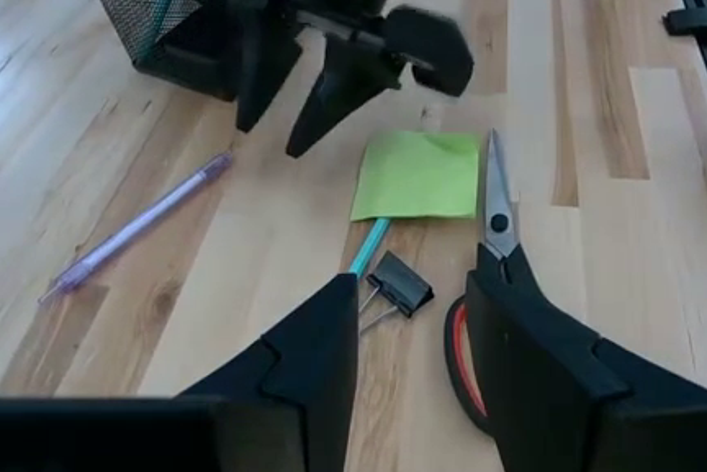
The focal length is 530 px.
How far is the fingertip position from the small black clip at pixel column 393, row 279 (cm)? No need to be exact. Answer in a sentence.
Measured from the fingertips, the small black clip at pixel column 393, row 279 is 18 cm away.

